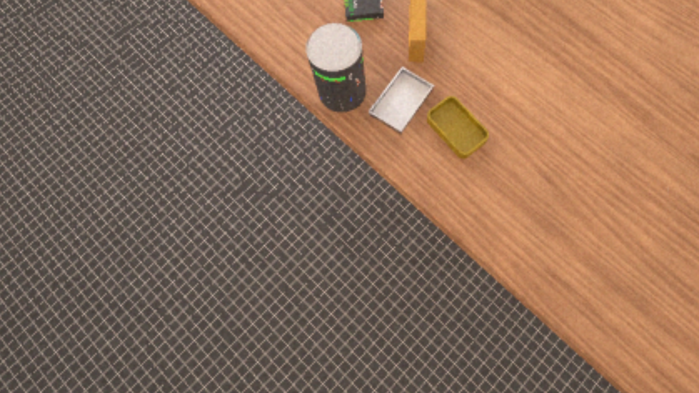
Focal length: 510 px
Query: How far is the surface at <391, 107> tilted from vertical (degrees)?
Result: 89°.
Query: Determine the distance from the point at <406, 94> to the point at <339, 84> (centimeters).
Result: 12 centimeters.
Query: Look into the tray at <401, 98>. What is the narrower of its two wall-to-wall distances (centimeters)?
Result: 5 centimeters.
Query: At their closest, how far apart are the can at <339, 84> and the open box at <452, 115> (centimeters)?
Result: 9 centimeters.
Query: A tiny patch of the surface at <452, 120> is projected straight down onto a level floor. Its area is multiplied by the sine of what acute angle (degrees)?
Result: 89°.
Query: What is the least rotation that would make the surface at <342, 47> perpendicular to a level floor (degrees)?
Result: 90°.
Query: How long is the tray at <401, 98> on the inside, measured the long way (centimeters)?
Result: 8 centimeters.
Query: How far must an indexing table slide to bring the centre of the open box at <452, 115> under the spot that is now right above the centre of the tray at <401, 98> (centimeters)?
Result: 9 centimeters.
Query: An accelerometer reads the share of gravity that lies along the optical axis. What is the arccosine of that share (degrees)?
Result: 16°.
